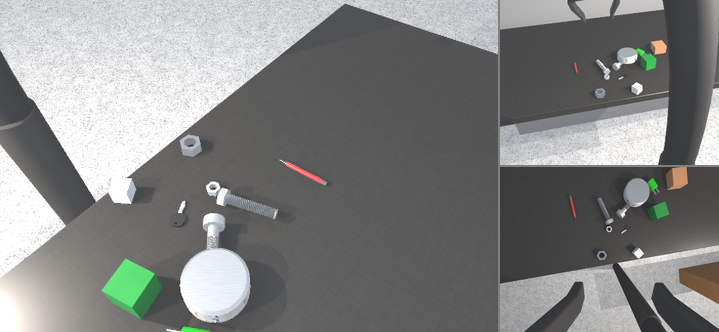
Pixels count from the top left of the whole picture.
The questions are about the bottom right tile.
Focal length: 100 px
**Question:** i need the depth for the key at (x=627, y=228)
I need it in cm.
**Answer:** around 38.7 cm

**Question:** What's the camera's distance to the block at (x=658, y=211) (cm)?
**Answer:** around 35.0 cm

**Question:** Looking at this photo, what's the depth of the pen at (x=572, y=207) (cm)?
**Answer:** around 35.9 cm

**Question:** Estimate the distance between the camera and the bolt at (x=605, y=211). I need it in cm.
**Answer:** around 36.0 cm

